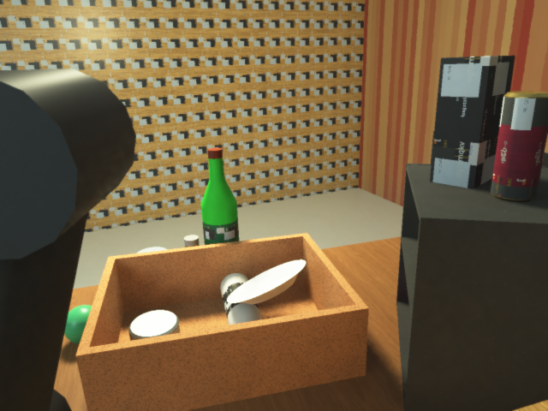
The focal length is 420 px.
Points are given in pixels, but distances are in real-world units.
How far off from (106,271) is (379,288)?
54.8 centimetres

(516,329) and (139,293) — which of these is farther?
(139,293)

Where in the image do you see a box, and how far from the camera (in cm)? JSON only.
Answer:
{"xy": [468, 118], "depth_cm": 57.2}

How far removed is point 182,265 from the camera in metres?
0.83

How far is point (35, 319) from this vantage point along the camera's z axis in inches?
9.88

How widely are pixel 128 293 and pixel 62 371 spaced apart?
0.601ft

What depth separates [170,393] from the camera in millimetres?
581

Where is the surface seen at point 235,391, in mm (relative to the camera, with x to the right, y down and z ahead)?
(-56, 268, 604)

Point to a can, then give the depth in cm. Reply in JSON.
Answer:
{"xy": [521, 145], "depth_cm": 50.9}

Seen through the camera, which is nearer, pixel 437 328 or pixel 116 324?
pixel 437 328

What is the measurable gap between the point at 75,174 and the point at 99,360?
1.399 feet

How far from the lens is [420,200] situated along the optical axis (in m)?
0.55

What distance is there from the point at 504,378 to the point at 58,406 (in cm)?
50.9

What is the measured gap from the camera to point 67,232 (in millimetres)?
244

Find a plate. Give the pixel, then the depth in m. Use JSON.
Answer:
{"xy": [267, 283], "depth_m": 0.788}

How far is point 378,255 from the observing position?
1049 mm

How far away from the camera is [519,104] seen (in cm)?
49.9

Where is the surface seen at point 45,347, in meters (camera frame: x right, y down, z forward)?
(-0.146, 0.090, 0.268)

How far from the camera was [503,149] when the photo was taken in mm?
527

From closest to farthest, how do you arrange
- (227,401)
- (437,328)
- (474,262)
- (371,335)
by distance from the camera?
(474,262)
(437,328)
(227,401)
(371,335)
